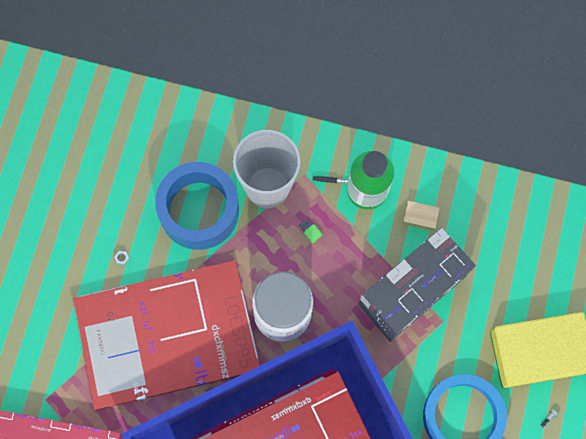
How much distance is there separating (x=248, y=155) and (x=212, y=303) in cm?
19.0

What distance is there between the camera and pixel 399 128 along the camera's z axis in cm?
226.0

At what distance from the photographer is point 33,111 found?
138.3 centimetres

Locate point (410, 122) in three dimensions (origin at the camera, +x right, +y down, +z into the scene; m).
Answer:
(0.255, -0.211, 2.264)

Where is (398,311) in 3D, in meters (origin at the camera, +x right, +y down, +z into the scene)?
(0.126, 0.110, 1.246)

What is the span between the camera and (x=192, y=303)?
4.282 ft

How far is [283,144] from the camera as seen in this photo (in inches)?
50.42

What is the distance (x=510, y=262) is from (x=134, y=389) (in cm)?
50.1

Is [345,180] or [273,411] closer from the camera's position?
[273,411]

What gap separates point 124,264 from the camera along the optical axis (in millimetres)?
1329

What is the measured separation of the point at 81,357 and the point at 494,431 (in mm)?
517

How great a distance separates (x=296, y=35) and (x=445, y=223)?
1063 mm

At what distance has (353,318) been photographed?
4.322 feet

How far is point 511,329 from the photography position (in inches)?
50.46

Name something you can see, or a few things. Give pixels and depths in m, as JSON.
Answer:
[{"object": "block", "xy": [420, 216], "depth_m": 1.337}, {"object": "plug", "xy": [310, 230], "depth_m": 1.336}]

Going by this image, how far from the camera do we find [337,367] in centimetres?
129.9

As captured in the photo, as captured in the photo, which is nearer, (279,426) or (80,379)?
(279,426)
